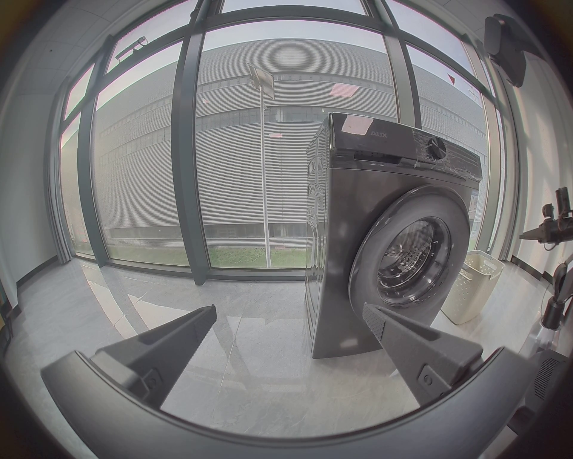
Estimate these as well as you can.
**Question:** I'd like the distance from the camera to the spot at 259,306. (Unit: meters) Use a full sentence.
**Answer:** The spot at 259,306 appears at a camera distance of 0.85m.

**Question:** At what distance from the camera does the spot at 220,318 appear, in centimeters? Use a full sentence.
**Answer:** Relative to the camera, the spot at 220,318 sits at a depth of 75cm.

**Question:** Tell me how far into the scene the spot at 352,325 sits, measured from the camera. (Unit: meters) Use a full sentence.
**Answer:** The camera sees the spot at 352,325 at a depth of 0.45m.

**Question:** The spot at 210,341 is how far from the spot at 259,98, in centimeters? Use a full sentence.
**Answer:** The spot at 259,98 and the spot at 210,341 are 138cm apart.

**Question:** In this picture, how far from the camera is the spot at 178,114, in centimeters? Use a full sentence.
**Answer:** The distance from the camera to the spot at 178,114 is 67cm.

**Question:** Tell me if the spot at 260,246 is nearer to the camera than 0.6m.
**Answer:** No

